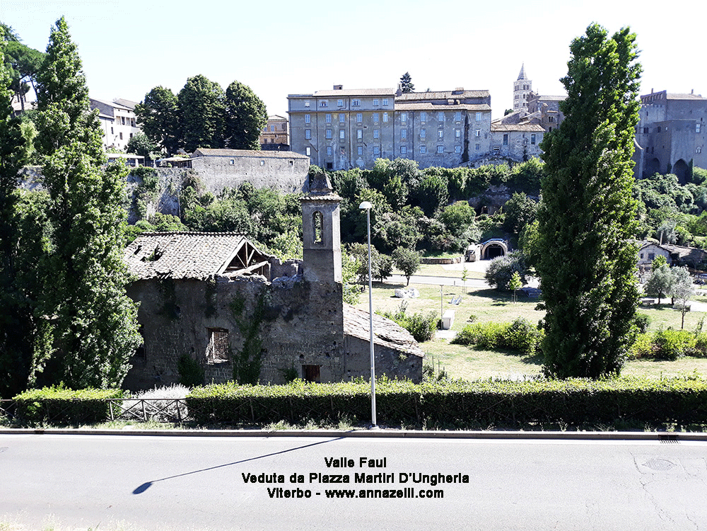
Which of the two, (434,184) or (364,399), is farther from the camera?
(434,184)

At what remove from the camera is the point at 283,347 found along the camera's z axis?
2062cm

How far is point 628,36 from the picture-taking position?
1748 cm

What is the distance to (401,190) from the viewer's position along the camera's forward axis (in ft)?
246

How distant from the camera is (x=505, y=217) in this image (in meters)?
72.5

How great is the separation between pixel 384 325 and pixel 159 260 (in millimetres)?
9935

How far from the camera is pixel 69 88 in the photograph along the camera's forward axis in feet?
60.9

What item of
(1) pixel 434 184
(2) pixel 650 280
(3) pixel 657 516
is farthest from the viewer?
(1) pixel 434 184

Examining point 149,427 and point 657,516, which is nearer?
point 657,516

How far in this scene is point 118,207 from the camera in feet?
61.6

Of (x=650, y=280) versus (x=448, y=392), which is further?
(x=650, y=280)

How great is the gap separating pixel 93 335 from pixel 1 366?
3.93 m

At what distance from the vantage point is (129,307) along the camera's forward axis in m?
19.0

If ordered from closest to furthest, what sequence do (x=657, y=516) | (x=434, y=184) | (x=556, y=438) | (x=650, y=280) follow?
(x=657, y=516), (x=556, y=438), (x=650, y=280), (x=434, y=184)

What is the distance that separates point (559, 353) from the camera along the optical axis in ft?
58.1

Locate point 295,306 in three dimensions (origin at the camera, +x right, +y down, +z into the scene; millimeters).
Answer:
(-2241, 1562, 20328)

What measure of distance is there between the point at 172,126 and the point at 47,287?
197 ft

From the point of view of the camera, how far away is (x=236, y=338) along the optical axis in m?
20.9

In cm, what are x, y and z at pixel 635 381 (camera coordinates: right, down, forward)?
(810, 334, 1518)

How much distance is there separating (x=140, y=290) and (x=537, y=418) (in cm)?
1576

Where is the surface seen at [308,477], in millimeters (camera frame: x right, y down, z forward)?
(-1004, 4733, 11828)

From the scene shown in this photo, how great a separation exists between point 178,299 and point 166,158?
46391mm

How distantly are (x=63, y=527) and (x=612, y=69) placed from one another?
19.5 metres
